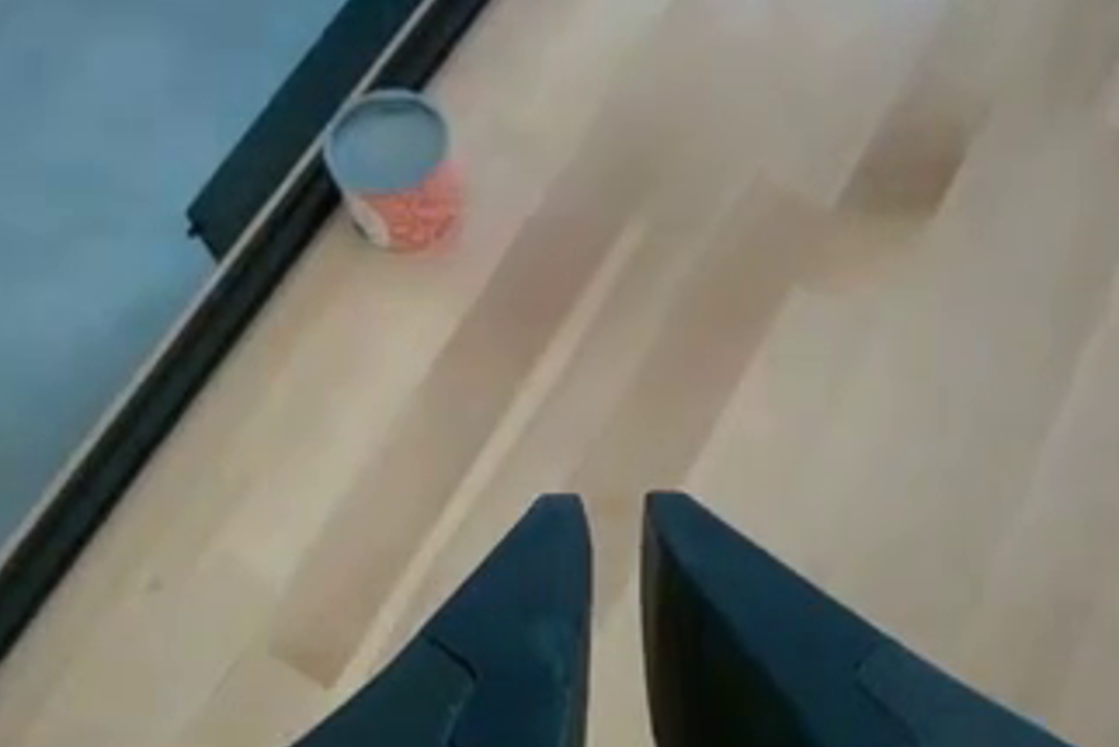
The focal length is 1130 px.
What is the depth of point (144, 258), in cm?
160.4
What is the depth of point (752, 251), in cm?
59.9
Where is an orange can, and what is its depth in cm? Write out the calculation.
Location: (387, 151)
Endpoints: (376, 92), (406, 249)
Size in pixels = sqrt((406 - 376)^2 + (249 - 92)^2) = 160 px
Physical size ≈ 8.4 cm
Distance = focal length * physical size / size in pixels = 1130 * 8.4 / 160 = 59.3 cm
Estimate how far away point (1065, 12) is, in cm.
64.9
